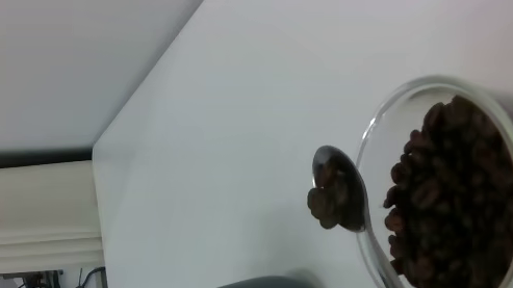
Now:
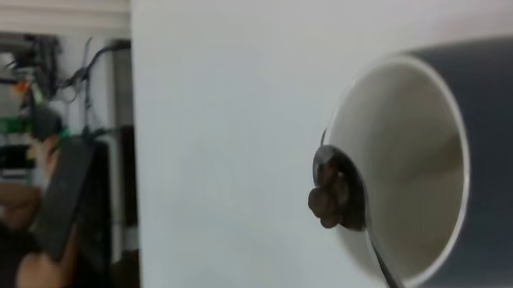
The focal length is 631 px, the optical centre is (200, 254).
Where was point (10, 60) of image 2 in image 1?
[21, 284]
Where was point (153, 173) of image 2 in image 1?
out of view
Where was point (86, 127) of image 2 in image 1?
out of view
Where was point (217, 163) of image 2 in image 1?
out of view
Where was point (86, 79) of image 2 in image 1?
out of view
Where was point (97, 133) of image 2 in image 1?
out of view
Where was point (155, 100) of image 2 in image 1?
out of view
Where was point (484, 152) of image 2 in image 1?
out of view
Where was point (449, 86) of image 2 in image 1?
out of view
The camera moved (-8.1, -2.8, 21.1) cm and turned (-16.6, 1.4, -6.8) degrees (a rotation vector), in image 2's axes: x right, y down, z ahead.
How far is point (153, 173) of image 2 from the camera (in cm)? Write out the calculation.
Match in image 1: out of view, so can't triangulate
Estimated depth ≈ 76.6 cm
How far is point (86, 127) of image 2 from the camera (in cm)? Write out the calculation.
Match in image 1: out of view, so can't triangulate
Estimated depth ≈ 143.6 cm
